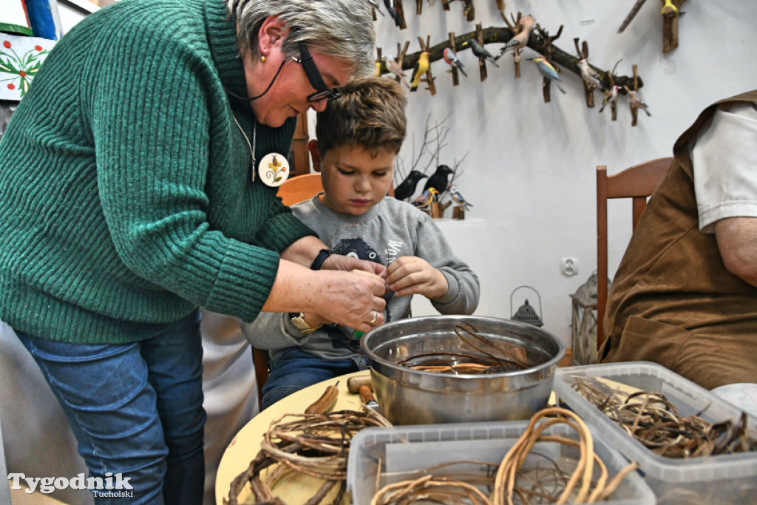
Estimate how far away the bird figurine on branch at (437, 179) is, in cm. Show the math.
Edge pixels: (423, 192), (454, 170)
Physical size: about 19.7 cm
Apparent size = sqrt((454 - 423)^2 + (192 - 170)^2) = 38 px
Focal length: about 500 px
Distance from the camera = focal length * physical size / apparent size = 500 * 19.7 / 38 = 259.2 cm
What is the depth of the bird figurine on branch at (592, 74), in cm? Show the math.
Edge pixels: (578, 61), (601, 90)
Physical size: about 18.8 cm
Apparent size = sqrt((601 - 578)^2 + (90 - 61)^2) = 37 px
Distance from the camera = focal length * physical size / apparent size = 500 * 18.8 / 37 = 254.1 cm
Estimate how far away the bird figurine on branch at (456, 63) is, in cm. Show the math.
Edge pixels: (444, 48), (466, 76)
Physical size: about 17.9 cm
Apparent size = sqrt((466 - 444)^2 + (76 - 48)^2) = 36 px
Distance from the camera = focal length * physical size / apparent size = 500 * 17.9 / 36 = 248.6 cm
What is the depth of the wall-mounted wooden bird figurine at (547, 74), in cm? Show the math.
Edge pixels: (533, 57), (566, 93)
Physical size: about 24.4 cm
Apparent size = sqrt((566 - 533)^2 + (93 - 57)^2) = 49 px
Distance from the camera = focal length * physical size / apparent size = 500 * 24.4 / 49 = 249.0 cm
